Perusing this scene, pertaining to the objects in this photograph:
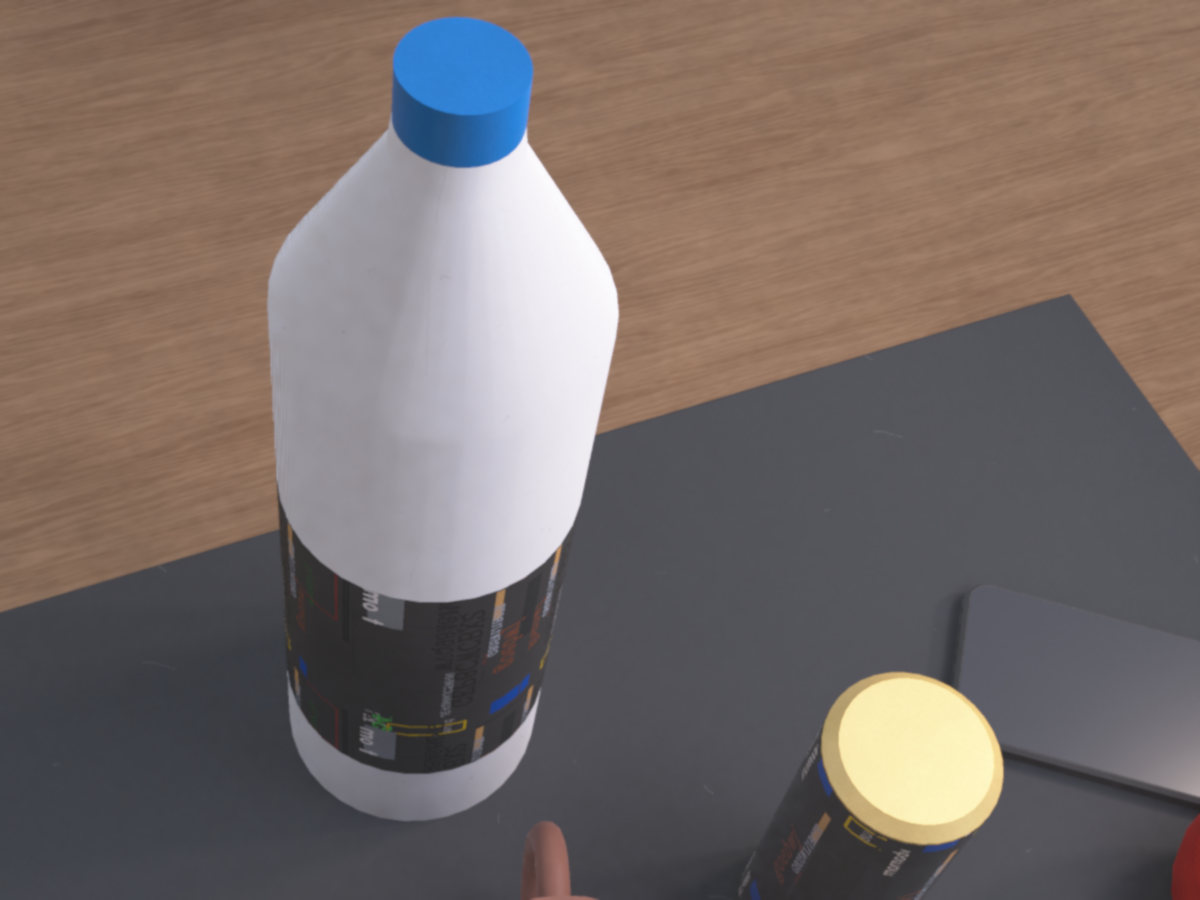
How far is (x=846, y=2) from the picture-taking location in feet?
7.413

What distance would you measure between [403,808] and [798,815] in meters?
0.148

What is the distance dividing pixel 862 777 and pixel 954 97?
5.990ft

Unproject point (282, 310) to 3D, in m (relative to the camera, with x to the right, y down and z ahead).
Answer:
(-0.077, -0.034, 0.415)

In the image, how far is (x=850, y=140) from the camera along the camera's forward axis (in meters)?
2.113

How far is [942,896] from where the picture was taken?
1.983 ft

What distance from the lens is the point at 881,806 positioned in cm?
47.4

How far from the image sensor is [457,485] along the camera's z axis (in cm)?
42.2

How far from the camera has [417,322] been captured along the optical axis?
0.392 meters

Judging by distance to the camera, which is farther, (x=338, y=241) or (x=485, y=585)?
(x=485, y=585)

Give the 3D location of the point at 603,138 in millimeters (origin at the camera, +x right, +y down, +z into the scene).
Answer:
(4, -376, 2061)

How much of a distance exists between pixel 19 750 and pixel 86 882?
0.181 feet

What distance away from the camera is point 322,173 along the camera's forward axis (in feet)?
6.473

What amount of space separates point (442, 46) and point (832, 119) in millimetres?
1819

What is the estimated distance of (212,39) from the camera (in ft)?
6.804

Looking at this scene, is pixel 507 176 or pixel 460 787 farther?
pixel 460 787

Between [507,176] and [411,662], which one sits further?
[411,662]

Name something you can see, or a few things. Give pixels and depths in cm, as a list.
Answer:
- can [880,796]: 47.6 cm
